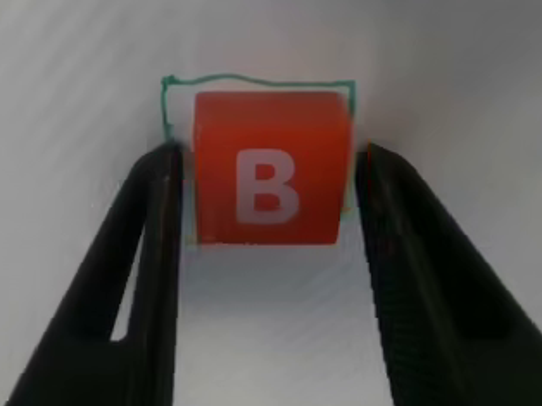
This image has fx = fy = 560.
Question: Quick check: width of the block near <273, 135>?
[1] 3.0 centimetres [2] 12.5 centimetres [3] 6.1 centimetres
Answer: 1

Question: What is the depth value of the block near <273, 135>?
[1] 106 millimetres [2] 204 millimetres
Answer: 1

